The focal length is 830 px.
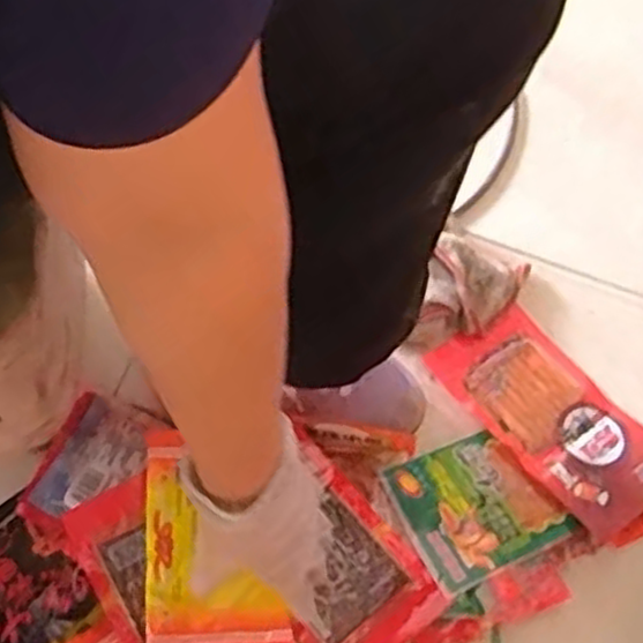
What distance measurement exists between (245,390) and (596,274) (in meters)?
0.505

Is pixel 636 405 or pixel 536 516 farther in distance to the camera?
pixel 636 405

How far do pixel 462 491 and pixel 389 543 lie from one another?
0.076 metres

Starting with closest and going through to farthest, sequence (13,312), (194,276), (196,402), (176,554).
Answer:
(194,276)
(196,402)
(13,312)
(176,554)

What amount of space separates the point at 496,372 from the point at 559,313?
3.57 inches

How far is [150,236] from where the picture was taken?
278 mm

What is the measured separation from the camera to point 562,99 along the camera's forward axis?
2.758ft

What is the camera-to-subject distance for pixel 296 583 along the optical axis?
52.0cm

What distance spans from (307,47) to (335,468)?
0.397 meters

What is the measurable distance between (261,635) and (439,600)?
0.132m

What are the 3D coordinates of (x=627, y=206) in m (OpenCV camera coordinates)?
(0.285, -0.108, 0.813)

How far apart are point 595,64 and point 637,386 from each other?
0.338 m

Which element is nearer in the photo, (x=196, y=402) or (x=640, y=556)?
(x=196, y=402)

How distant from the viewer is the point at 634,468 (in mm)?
675

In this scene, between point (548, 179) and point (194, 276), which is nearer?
point (194, 276)

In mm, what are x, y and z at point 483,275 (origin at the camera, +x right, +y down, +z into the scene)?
(133, -38, 711)

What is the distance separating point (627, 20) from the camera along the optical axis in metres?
0.902

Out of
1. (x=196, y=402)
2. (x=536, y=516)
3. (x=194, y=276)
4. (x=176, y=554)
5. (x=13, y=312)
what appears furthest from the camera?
(x=536, y=516)

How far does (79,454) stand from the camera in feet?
2.027

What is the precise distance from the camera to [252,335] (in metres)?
0.338

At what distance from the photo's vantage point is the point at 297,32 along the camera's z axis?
301 mm

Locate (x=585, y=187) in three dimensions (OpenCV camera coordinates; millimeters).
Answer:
(248, -126, 815)

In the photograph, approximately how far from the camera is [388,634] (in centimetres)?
59.9
